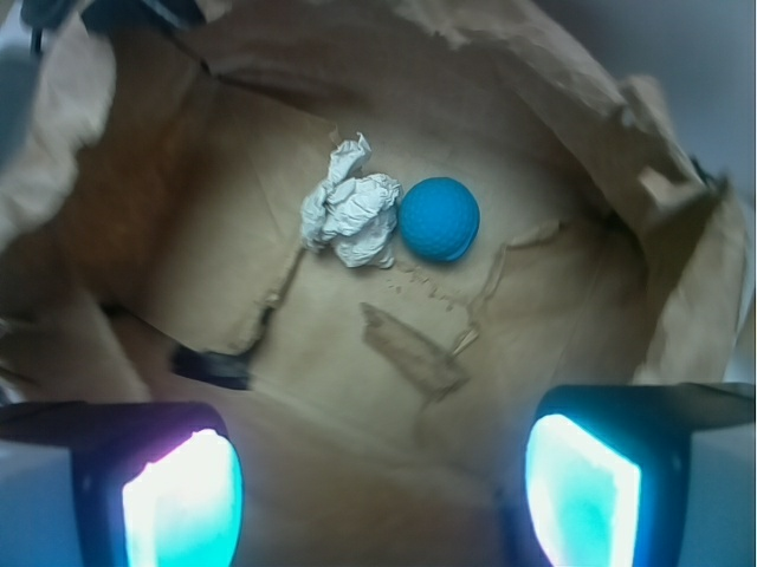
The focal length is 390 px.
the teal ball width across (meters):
0.038
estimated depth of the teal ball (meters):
0.180
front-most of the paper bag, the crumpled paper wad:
crumpled paper wad
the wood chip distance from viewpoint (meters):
0.202
